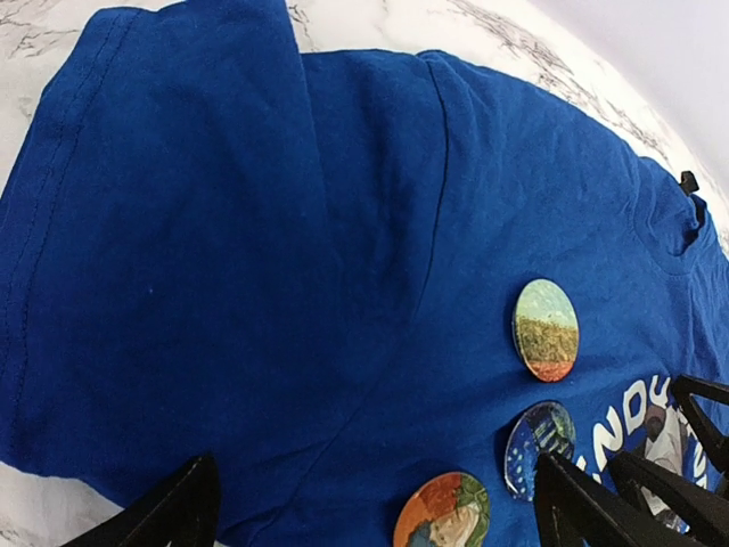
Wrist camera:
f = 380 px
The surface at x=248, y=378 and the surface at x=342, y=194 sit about 2.6 in from each other.
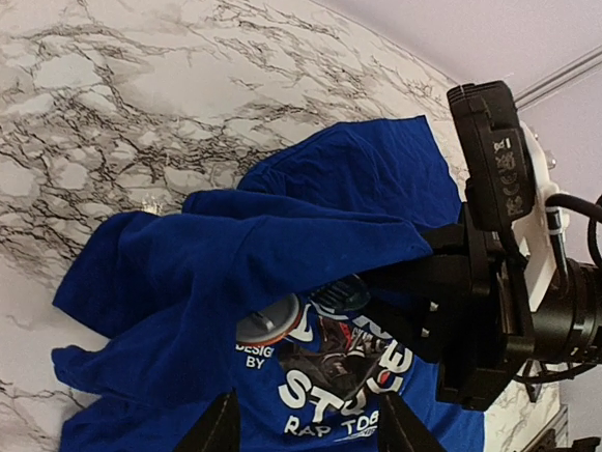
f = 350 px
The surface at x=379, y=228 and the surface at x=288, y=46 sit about 12.5 in from each other.
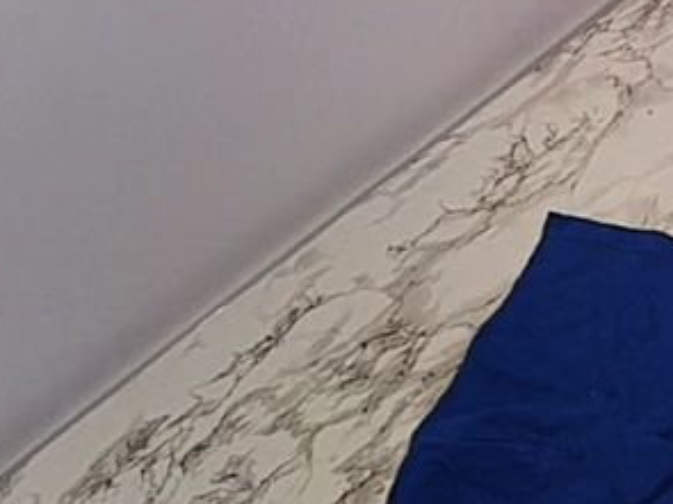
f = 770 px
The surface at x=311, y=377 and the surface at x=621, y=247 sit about 8.7 in from each other.
